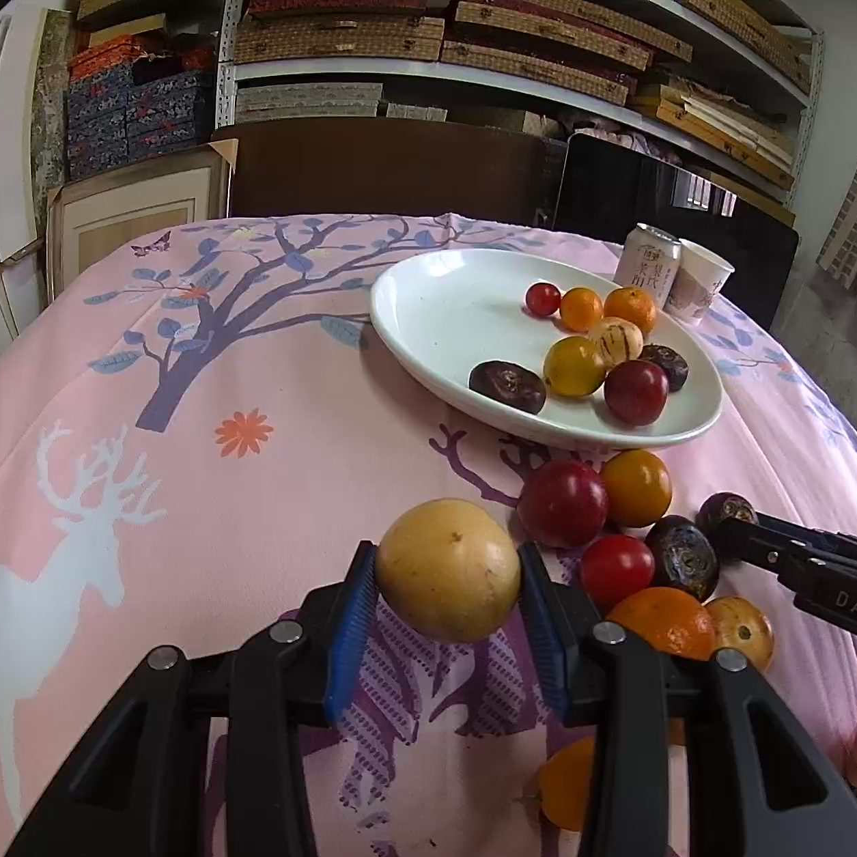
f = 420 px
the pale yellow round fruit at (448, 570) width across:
4.0 cm
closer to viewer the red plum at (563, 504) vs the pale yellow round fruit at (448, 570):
the pale yellow round fruit
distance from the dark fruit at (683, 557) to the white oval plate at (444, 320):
22.5 cm
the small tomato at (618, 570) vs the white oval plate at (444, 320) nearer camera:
the small tomato
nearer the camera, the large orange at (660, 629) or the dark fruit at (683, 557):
the large orange
